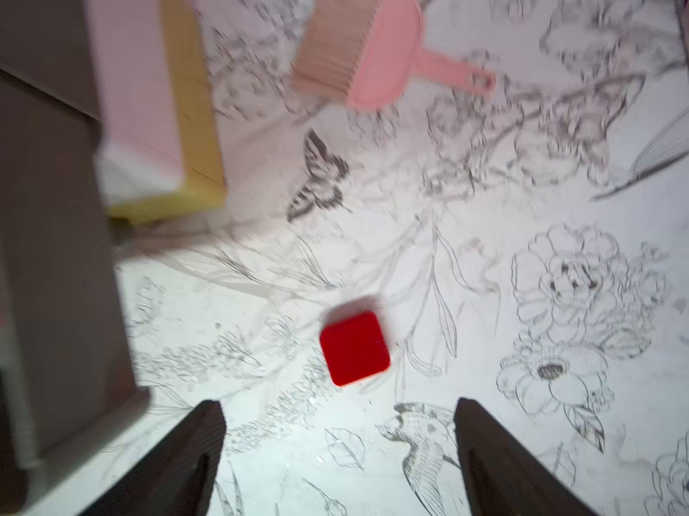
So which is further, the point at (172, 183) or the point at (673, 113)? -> the point at (673, 113)
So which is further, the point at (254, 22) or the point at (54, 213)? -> the point at (254, 22)
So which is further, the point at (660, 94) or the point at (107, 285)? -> the point at (660, 94)
